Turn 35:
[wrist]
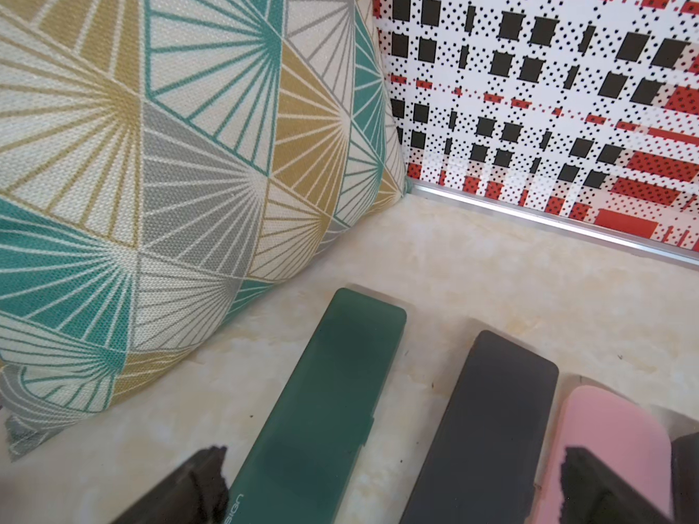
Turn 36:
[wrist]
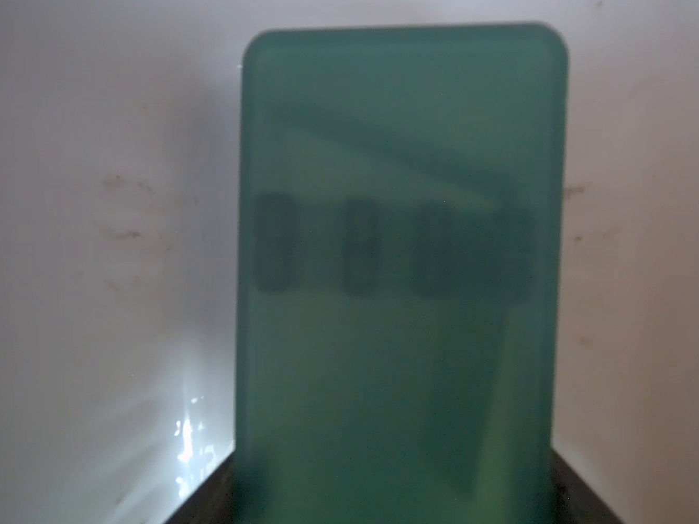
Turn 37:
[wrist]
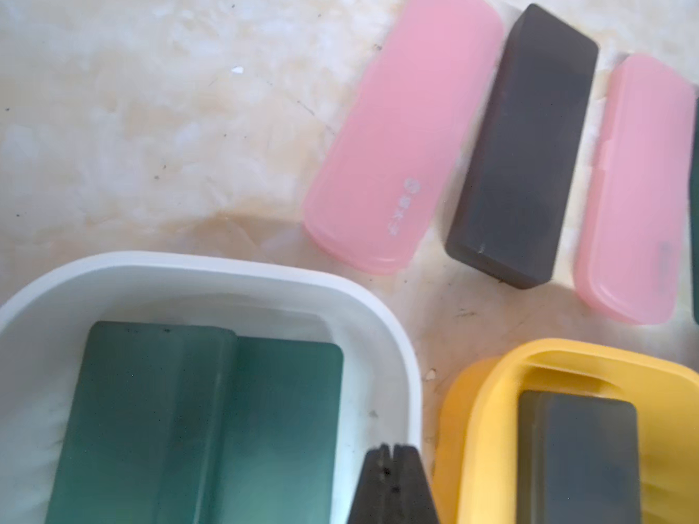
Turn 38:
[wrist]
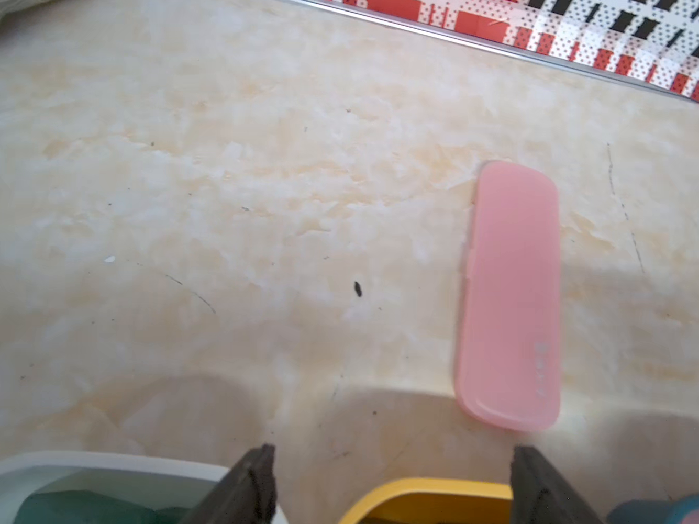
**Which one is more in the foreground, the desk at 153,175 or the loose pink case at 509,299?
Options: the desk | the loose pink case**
the loose pink case

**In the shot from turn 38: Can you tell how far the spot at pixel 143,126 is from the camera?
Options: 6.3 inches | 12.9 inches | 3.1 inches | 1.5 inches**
12.9 inches

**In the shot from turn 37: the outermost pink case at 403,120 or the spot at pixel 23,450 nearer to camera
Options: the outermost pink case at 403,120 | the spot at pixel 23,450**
the spot at pixel 23,450

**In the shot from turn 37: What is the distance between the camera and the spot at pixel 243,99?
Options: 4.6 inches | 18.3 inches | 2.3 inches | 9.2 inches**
9.2 inches

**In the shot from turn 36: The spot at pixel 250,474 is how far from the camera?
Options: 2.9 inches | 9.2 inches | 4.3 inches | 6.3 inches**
2.9 inches

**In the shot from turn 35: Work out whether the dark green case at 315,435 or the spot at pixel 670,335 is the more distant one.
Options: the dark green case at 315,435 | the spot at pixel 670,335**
the spot at pixel 670,335

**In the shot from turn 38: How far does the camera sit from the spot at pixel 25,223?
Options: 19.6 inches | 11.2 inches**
11.2 inches

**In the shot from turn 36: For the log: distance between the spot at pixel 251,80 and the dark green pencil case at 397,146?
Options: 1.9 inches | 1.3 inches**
1.3 inches

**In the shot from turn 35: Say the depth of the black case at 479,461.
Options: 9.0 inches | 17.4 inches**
9.0 inches

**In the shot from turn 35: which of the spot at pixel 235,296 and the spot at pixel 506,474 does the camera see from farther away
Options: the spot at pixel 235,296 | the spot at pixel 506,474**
the spot at pixel 235,296

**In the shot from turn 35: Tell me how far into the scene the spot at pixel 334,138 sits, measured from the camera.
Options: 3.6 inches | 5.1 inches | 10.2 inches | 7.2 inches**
10.2 inches

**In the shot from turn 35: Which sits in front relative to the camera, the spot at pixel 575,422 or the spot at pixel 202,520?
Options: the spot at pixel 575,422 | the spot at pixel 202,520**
the spot at pixel 202,520

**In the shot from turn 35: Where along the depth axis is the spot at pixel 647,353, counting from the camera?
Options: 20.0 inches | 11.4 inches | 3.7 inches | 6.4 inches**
11.4 inches

